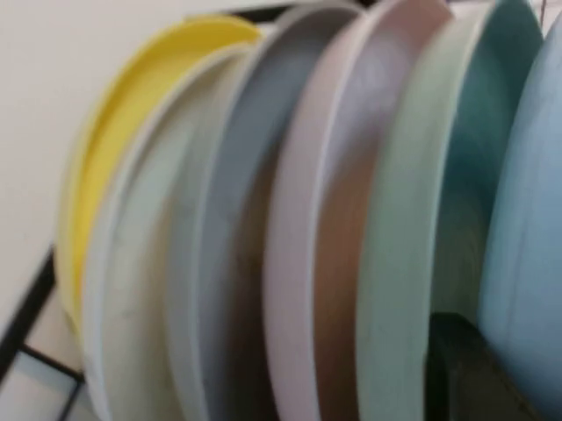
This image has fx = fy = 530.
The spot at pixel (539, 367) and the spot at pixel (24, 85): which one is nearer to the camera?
the spot at pixel (539, 367)
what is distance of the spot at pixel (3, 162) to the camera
around 10.7 inches
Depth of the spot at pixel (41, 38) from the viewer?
around 11.0 inches
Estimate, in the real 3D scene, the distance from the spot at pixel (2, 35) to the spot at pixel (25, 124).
around 1.7 inches
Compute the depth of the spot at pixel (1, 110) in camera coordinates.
around 10.6 inches
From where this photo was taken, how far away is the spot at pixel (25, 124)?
around 11.0 inches
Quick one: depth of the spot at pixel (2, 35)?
around 10.4 inches
